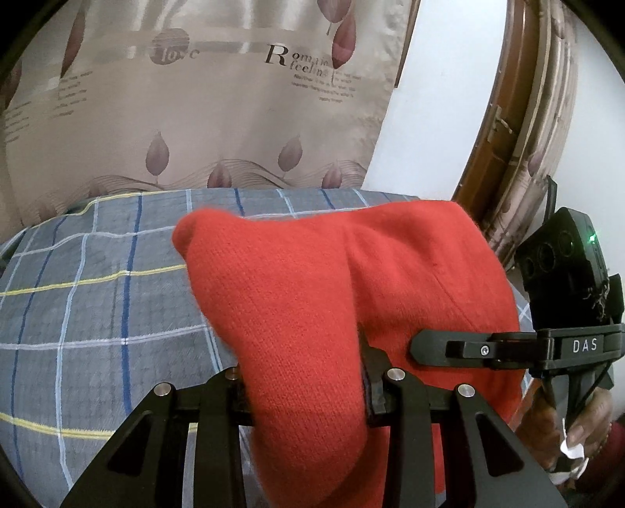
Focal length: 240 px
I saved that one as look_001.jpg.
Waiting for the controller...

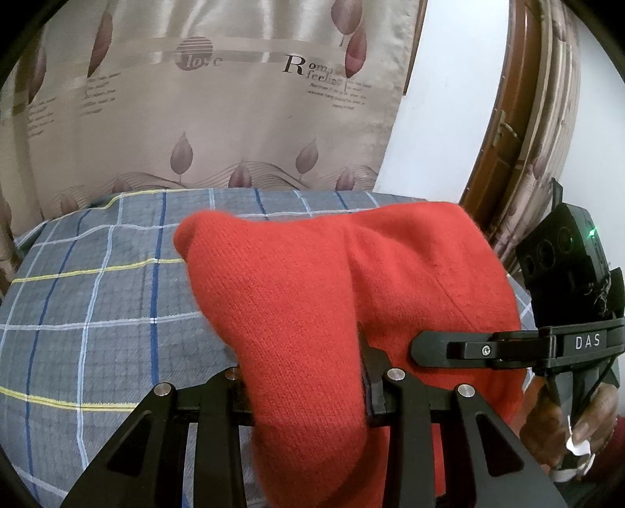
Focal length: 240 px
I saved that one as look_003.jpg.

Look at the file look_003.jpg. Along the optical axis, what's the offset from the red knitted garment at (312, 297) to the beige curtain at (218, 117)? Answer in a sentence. The beige curtain at (218, 117) is 31.4 cm farther back.
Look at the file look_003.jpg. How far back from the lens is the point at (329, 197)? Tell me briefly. Estimated at 58.4 cm.
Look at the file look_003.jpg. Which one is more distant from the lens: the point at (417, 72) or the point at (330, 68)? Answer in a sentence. It's the point at (417, 72).
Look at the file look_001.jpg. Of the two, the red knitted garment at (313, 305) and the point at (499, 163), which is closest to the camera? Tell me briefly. The red knitted garment at (313, 305).
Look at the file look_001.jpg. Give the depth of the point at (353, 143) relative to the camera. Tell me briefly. Somewhere near 53.5 cm.
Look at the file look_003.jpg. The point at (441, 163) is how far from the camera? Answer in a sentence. The point at (441, 163) sits about 70.5 cm away.
